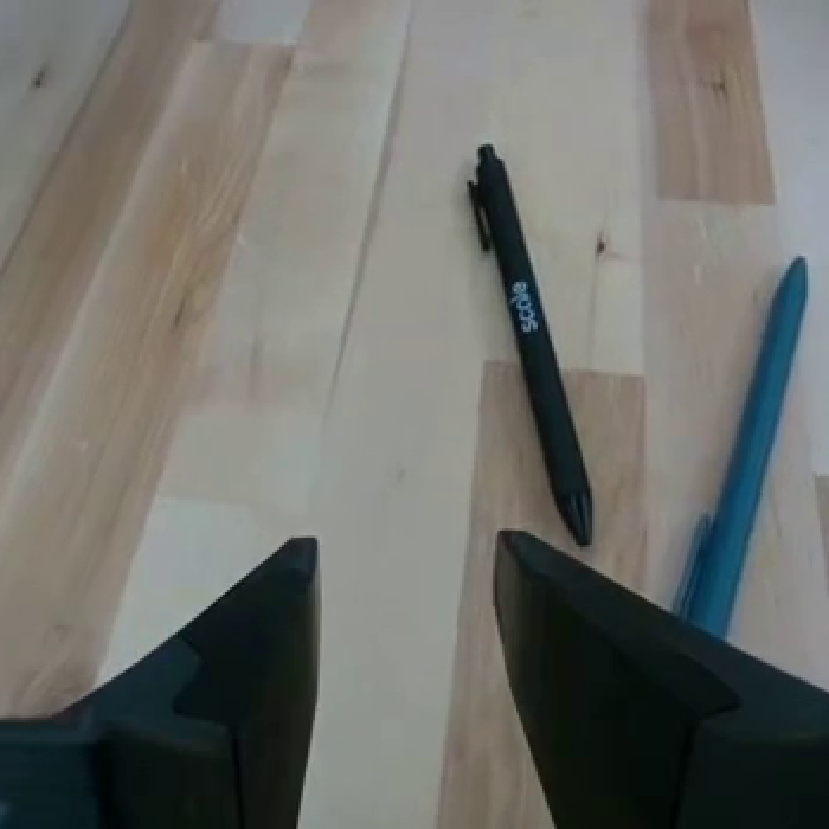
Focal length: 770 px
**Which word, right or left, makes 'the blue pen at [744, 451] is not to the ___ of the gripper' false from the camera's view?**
right

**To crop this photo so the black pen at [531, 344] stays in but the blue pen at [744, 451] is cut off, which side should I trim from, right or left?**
right

